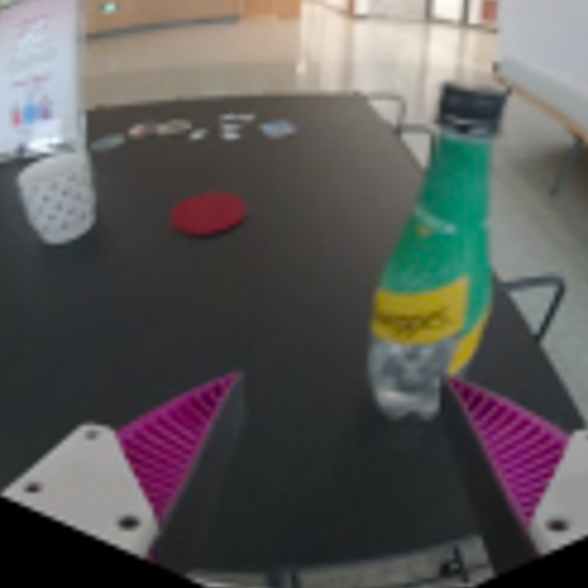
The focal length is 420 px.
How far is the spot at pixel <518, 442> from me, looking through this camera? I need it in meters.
~0.102m
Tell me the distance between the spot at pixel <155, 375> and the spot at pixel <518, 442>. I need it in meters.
~0.263m
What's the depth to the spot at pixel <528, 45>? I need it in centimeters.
~240.5cm
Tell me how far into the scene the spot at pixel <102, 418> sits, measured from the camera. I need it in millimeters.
~270mm
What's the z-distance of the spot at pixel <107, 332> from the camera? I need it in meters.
~0.335m
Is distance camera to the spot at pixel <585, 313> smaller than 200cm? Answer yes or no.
yes
